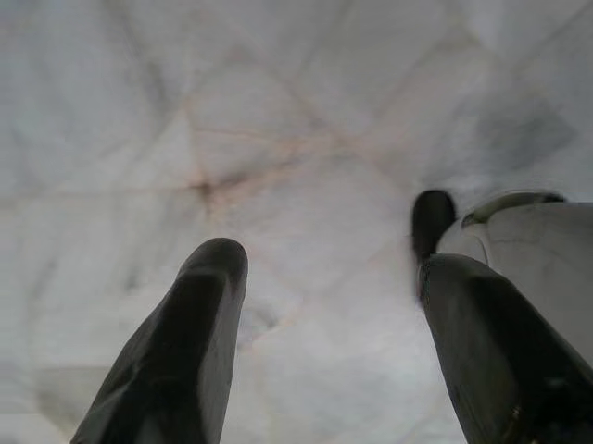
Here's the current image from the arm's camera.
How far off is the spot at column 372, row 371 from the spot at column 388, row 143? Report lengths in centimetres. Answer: 38.4 cm
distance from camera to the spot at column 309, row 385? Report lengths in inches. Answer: 25.7 in
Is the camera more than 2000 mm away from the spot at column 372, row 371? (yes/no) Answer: no
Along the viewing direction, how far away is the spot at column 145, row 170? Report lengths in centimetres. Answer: 65.8 cm
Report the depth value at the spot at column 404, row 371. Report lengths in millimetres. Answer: 636 mm
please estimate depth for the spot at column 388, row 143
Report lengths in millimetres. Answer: 611 mm
